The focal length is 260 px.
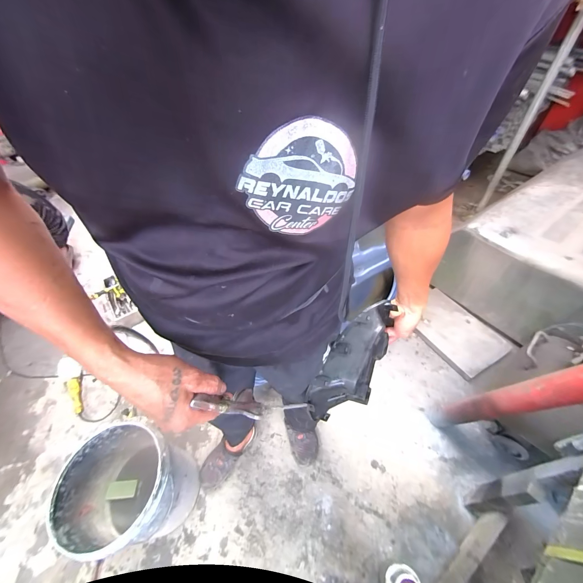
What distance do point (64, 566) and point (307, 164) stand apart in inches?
55.53

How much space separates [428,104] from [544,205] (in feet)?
4.776

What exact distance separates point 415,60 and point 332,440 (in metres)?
1.160

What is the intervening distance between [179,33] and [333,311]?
1.121 ft

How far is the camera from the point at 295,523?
0.896 m

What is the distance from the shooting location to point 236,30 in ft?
0.397

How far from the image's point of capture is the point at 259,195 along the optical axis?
0.570 ft

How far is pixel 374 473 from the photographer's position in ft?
3.196

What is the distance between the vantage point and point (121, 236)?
8.59 inches

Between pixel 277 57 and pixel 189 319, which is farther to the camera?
pixel 189 319

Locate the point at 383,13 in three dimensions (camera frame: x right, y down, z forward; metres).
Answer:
(0.043, -0.130, 0.123)

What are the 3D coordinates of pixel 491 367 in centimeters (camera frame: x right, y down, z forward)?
(85.9, 32.6, 113.7)

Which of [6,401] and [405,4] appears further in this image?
[6,401]

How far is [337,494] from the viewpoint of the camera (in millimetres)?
942

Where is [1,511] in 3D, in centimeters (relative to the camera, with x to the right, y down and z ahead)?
(-104.2, 79.0, 95.1)

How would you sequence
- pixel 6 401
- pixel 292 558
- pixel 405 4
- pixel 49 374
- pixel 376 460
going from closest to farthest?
pixel 405 4
pixel 292 558
pixel 376 460
pixel 6 401
pixel 49 374

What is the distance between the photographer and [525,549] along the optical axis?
809mm

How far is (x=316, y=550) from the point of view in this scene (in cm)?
85.0

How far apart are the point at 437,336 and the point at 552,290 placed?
457mm

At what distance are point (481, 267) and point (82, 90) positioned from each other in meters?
1.396

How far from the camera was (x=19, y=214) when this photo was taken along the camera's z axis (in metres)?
0.264

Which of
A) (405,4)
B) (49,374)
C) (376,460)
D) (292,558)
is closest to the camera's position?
(405,4)
